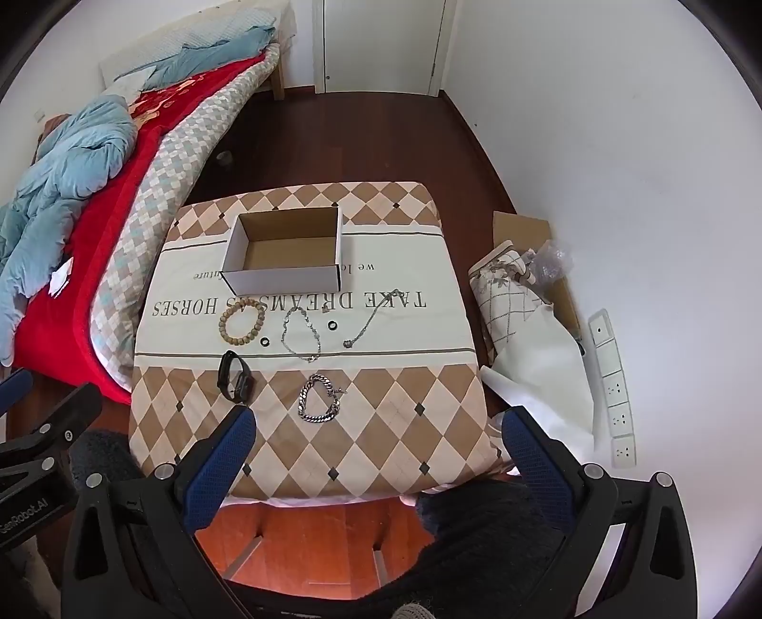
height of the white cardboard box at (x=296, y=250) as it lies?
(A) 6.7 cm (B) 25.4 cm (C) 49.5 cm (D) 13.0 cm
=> (A)
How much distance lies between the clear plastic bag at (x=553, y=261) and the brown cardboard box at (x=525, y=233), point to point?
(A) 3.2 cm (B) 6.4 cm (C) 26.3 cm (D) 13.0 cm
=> (D)
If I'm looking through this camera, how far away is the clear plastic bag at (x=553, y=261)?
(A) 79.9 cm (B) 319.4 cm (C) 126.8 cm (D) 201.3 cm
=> (A)
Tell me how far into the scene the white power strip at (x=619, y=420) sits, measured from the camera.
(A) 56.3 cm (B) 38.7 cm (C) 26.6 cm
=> (A)
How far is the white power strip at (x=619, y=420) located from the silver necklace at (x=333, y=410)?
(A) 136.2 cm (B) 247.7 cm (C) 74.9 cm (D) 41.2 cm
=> (C)
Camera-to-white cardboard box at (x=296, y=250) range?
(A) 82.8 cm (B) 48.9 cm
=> (B)
